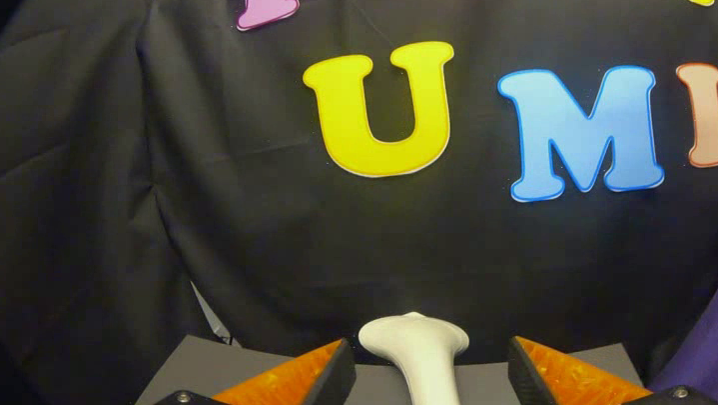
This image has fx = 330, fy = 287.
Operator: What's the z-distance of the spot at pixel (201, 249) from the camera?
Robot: 0.772 m
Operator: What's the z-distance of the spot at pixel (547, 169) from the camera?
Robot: 0.586 m
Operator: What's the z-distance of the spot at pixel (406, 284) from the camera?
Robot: 0.729 m
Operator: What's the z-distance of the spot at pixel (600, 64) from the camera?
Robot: 0.481 m
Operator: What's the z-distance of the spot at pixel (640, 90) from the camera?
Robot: 0.455 m
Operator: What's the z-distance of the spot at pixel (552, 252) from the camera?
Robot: 0.629 m
